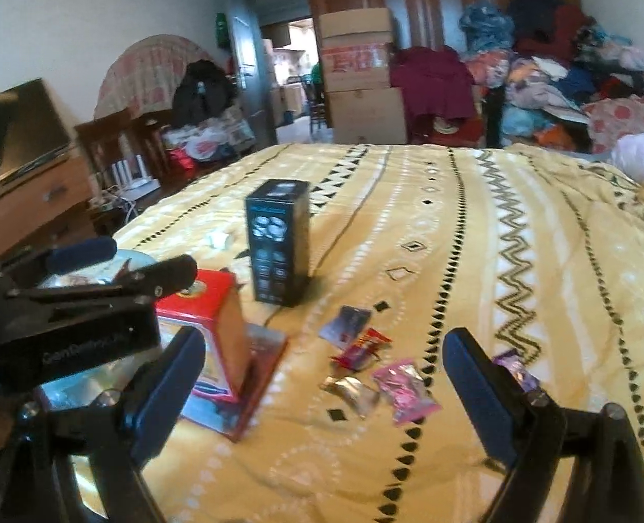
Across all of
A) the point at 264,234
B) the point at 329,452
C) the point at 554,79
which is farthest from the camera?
the point at 554,79

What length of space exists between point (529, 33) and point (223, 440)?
2.011 meters

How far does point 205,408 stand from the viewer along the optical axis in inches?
13.17

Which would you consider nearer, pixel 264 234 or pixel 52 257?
pixel 52 257

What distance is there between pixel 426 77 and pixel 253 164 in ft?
3.414

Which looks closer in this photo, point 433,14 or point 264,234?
point 264,234

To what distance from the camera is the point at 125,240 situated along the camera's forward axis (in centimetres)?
75.5

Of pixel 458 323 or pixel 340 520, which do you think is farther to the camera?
pixel 458 323

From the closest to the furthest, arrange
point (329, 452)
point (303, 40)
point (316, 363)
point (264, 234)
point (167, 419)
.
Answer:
1. point (167, 419)
2. point (329, 452)
3. point (316, 363)
4. point (264, 234)
5. point (303, 40)

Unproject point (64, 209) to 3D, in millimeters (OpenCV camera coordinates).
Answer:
(-1027, -195, 942)

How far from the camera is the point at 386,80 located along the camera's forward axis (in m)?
1.550

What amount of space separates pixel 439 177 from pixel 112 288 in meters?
0.972

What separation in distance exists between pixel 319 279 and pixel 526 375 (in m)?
0.373

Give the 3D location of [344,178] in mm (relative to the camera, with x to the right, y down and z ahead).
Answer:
(72, -262, 981)

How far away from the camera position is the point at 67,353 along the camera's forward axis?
0.247 feet

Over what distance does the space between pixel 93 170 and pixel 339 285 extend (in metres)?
1.666

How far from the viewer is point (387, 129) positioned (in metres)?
1.619

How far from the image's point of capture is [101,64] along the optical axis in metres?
1.322

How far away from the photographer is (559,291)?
0.442 m

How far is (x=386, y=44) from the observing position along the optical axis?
1.454 m

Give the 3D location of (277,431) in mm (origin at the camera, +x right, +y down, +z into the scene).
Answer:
(-50, 195, 323)

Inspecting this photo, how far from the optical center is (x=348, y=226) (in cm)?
71.7

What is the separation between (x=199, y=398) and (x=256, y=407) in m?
0.072
